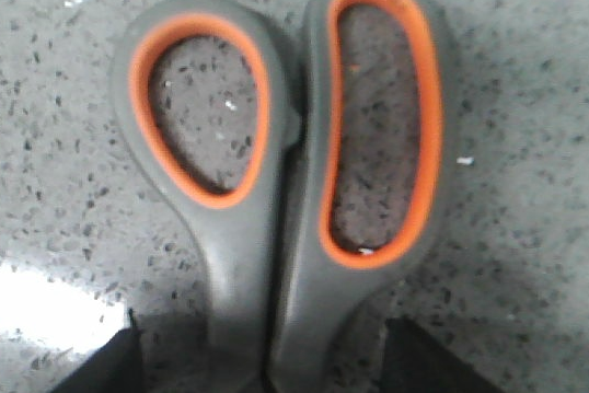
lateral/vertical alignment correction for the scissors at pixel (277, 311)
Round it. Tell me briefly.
0.00 metres right and 0.01 metres up should do it.

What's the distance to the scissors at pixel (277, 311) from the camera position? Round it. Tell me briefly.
About 0.12 metres from the camera.

